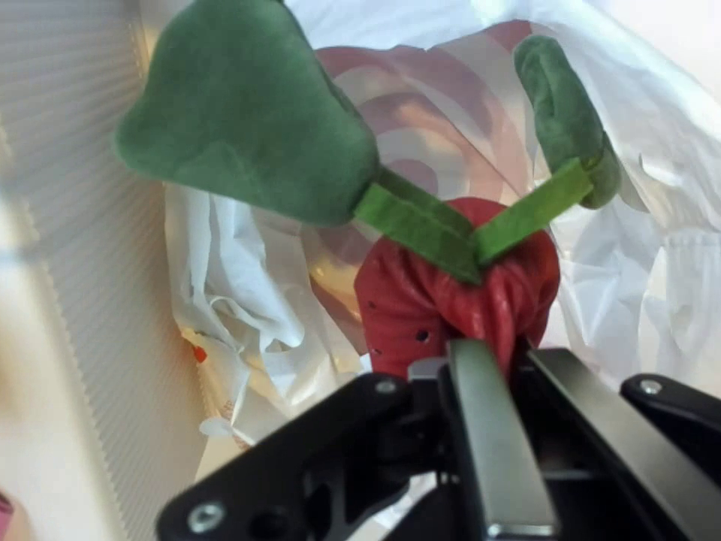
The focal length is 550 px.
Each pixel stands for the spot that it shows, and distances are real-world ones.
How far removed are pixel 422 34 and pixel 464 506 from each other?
23.7 cm

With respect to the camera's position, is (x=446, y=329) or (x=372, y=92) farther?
(x=372, y=92)

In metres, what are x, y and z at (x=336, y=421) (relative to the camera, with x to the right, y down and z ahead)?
(-0.005, 0.029, 0.104)

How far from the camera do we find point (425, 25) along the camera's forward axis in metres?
0.27

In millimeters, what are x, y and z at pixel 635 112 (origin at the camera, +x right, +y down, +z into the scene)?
(131, -75, 259)

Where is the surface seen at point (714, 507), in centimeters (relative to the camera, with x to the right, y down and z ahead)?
(4.9, 3.3, 7.4)

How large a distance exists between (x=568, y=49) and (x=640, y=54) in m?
0.04

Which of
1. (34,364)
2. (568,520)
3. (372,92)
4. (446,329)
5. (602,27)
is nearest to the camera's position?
(568,520)

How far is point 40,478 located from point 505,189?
0.989 feet

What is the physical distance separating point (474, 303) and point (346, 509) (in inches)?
2.42

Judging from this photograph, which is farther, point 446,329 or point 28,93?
point 28,93

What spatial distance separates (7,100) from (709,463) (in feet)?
0.76

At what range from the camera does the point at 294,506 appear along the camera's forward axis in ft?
0.27

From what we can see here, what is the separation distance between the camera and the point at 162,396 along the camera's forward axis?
0.32 meters

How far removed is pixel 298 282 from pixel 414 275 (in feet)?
0.52

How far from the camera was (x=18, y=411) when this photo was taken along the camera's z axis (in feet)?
0.76

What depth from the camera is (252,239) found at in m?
0.26

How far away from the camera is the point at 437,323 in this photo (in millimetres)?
154

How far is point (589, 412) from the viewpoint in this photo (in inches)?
4.10

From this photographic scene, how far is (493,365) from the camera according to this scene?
0.402 ft

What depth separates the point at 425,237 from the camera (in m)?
0.14

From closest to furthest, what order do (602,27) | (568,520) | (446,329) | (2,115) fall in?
1. (568,520)
2. (446,329)
3. (2,115)
4. (602,27)

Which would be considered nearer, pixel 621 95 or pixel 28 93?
pixel 28 93
